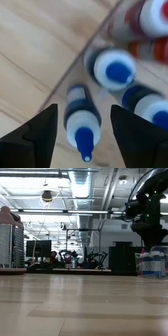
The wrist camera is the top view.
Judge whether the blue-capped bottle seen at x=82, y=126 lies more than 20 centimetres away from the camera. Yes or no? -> no
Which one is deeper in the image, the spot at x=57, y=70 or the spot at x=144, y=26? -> the spot at x=57, y=70
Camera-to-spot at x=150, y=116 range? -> 11.7 centimetres
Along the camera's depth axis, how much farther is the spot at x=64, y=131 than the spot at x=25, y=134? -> 16.5 centimetres
